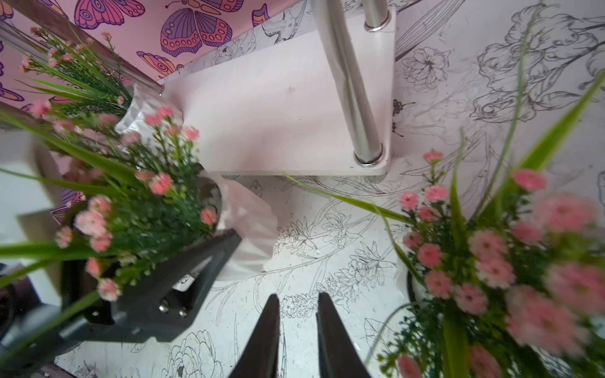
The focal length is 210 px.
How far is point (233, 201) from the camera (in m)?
0.18
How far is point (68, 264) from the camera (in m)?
0.13
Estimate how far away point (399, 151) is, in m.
0.27
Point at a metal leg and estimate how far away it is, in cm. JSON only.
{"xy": [328, 13], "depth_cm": 9.3}
